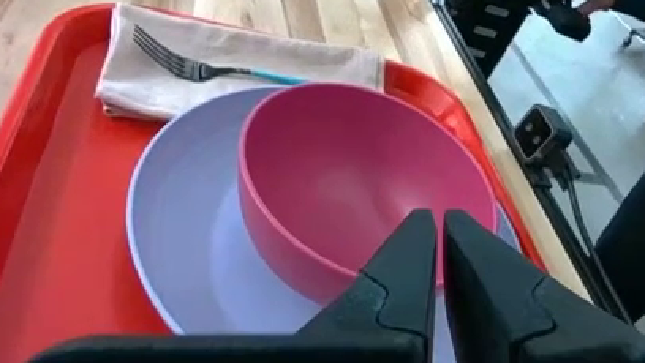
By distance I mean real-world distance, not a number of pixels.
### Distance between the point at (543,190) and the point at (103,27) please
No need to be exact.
The distance of the point at (543,190) from the point at (103,27) is about 41 cm.

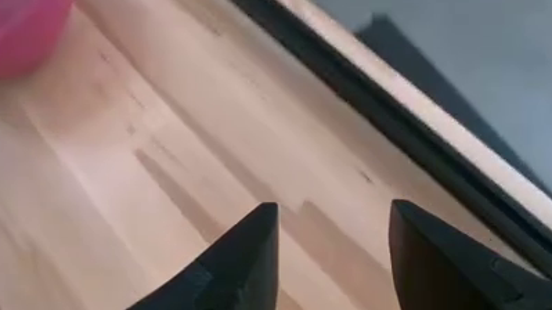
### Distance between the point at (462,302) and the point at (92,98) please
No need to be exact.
The distance of the point at (462,302) from the point at (92,98) is about 35 cm.

